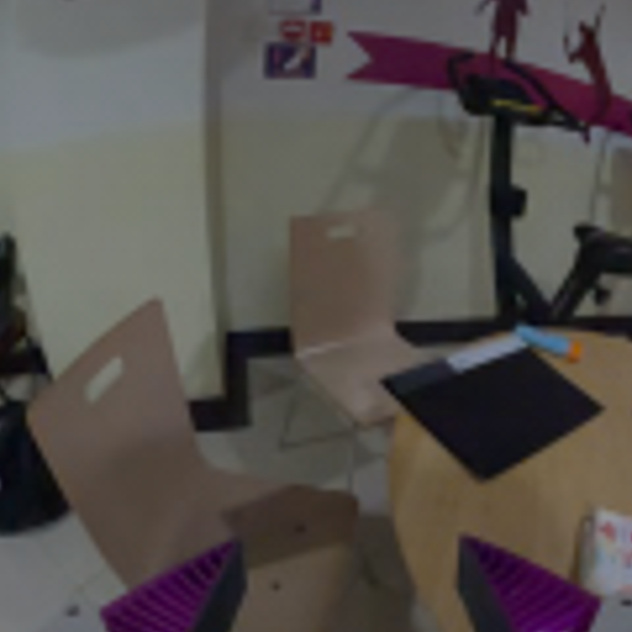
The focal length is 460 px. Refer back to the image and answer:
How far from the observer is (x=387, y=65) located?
1736 millimetres

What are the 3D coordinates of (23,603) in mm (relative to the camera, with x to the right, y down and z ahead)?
(-963, 854, 1009)

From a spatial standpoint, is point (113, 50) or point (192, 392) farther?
point (192, 392)

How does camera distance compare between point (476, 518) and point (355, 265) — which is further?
point (355, 265)

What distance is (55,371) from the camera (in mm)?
1587

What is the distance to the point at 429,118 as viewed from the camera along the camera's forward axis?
1886 mm

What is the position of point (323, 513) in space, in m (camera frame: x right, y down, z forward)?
(0.012, 0.426, 0.940)

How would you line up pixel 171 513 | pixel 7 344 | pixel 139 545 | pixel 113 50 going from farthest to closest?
pixel 7 344
pixel 113 50
pixel 171 513
pixel 139 545

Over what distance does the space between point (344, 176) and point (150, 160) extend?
92.8cm

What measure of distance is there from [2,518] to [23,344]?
0.833m

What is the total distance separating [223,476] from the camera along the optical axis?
3.393ft

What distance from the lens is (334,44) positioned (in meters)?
1.658

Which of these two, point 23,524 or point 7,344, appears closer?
point 23,524

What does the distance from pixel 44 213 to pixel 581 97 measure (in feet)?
7.983

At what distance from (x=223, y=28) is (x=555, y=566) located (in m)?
1.935

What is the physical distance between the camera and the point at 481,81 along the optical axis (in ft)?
5.026

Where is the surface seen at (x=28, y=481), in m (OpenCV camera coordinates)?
(-0.968, 0.507, 1.233)

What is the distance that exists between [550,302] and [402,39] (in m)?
1.241

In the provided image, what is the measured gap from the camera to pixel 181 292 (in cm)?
155.8

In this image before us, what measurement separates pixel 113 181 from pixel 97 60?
41.1 cm

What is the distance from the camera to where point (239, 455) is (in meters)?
1.665

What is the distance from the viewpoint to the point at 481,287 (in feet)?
7.648

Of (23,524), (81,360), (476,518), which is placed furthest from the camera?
(23,524)
